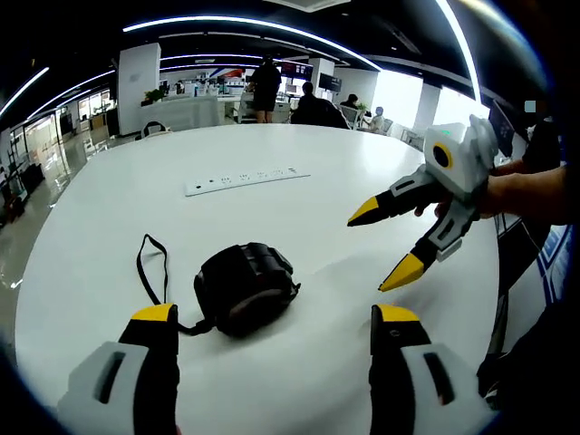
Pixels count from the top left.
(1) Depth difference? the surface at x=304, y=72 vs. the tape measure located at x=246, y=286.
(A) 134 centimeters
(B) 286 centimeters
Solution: B
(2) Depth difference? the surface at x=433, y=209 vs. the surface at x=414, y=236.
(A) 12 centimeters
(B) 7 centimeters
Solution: A
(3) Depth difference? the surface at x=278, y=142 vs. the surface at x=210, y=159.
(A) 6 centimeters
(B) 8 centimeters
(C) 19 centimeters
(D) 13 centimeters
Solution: C
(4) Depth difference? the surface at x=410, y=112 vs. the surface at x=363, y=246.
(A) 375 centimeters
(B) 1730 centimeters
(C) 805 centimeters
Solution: A
